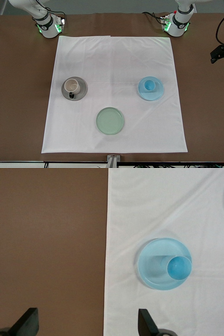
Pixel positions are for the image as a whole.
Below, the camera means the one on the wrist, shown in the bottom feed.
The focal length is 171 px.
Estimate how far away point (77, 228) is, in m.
0.599
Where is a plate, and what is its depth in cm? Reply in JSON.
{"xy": [153, 272], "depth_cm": 60.0}
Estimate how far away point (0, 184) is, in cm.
59.2
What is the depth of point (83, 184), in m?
0.579
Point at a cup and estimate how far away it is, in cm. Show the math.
Location: (179, 267)
Opposite edges: (162, 268), (191, 268)
Size in the image = 191 − 162 = 29 px
Real size ≈ 9.7 cm
Depth = focal length × real size / size in the image = 171 × 9.7 / 29 = 57.2 cm
